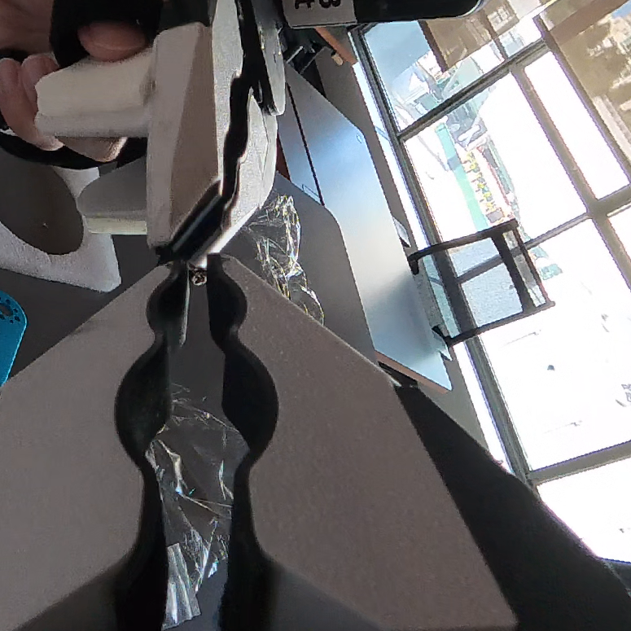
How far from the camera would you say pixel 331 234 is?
2.713ft

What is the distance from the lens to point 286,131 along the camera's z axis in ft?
6.98

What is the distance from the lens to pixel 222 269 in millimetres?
126

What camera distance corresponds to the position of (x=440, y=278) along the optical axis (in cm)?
289.3

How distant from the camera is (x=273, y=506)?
78mm

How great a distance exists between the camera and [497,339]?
395.3 cm

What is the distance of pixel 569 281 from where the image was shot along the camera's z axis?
12.606ft

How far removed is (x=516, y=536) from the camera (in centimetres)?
7.9

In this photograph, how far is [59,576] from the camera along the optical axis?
66 millimetres
